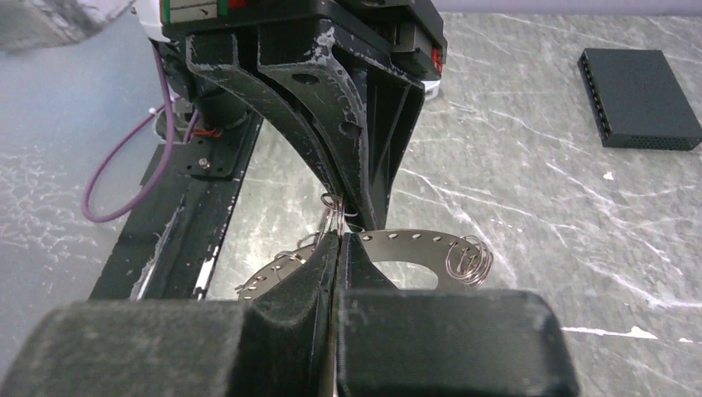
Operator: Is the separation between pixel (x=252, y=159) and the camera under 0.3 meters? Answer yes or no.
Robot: No.
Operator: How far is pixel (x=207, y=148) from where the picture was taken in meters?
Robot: 0.459 meters.
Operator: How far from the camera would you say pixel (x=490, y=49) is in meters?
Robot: 0.546 meters.
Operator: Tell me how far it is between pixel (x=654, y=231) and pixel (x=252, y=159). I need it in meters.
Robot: 0.465 meters.
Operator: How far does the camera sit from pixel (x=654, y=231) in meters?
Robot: 0.378 meters.
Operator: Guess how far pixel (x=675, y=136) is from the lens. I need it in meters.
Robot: 0.410 meters.
